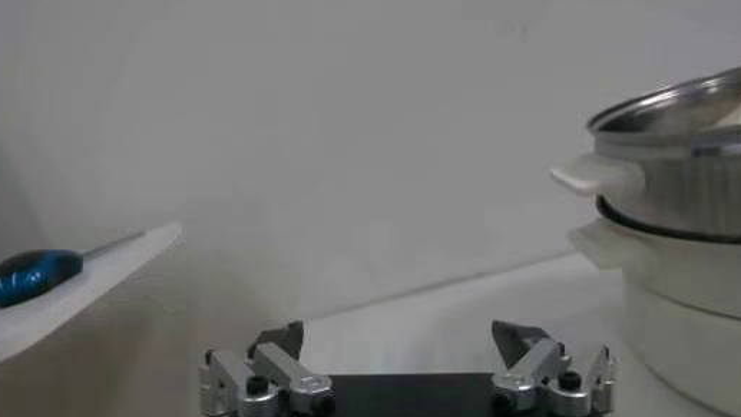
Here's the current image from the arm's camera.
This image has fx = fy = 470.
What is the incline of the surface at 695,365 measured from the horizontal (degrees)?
89 deg
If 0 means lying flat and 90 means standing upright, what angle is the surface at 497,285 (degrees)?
0 deg
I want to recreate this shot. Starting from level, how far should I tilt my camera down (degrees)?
12 deg
